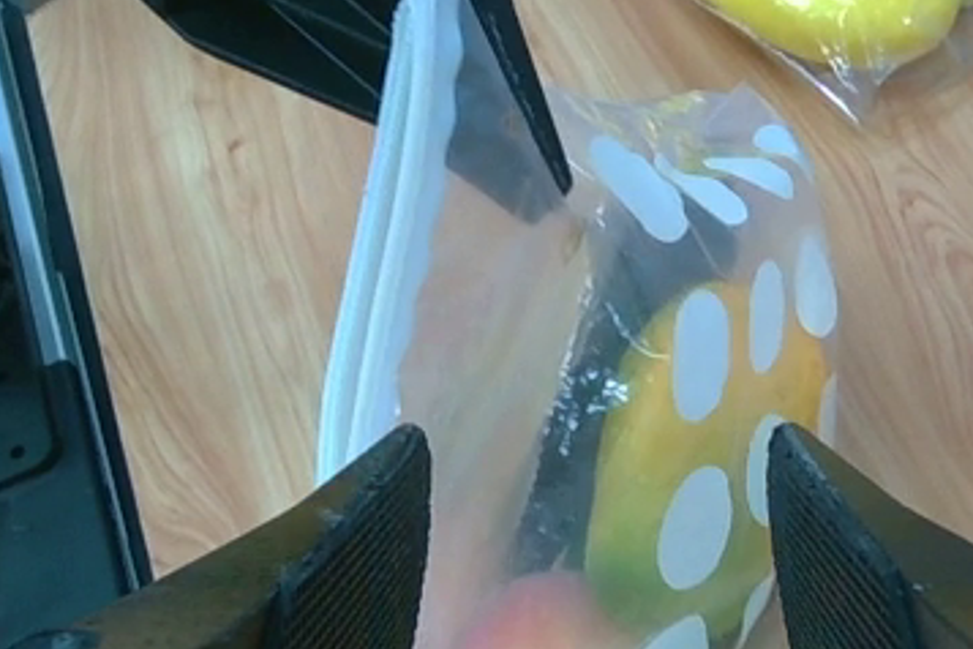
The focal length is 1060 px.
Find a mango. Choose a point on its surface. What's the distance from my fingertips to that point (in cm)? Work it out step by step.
Where the fingertips would meet: at (599, 462), depth ≈ 14.9 cm
Mango: at (723, 364), depth ≈ 25.0 cm
Ahead = object depth − fingertip depth = 25.0 − 14.9 = 10.1 cm
Right of the fingertips ≈ 2.9 cm
Down from the fingertips ≈ -0.9 cm
Total distance = √(ahead² + right² + down²) = √(10.1² + 2.9² + (-0.9)²) = 10.5 cm
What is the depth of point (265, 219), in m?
0.512
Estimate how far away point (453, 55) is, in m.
0.168
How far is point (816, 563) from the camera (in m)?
0.117
